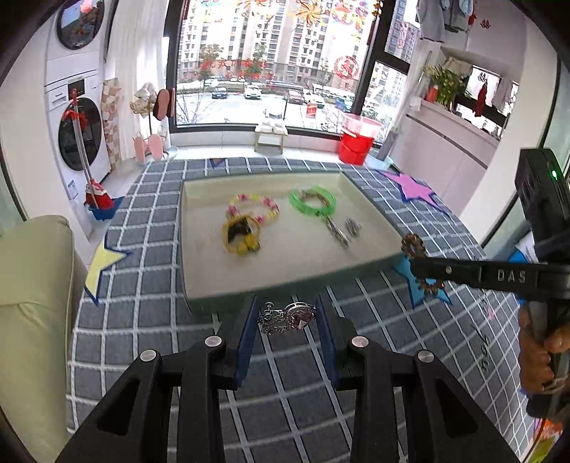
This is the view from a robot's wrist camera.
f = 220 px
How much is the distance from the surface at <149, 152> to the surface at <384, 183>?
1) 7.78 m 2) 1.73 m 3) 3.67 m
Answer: 2
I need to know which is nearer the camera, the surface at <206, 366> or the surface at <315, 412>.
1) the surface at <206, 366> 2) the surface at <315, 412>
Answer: 1
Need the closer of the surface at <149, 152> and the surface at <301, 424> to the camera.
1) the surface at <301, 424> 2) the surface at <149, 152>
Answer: 1
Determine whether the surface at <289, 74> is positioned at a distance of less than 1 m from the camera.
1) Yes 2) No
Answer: 2
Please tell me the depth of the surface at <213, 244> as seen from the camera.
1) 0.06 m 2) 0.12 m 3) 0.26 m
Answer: 3
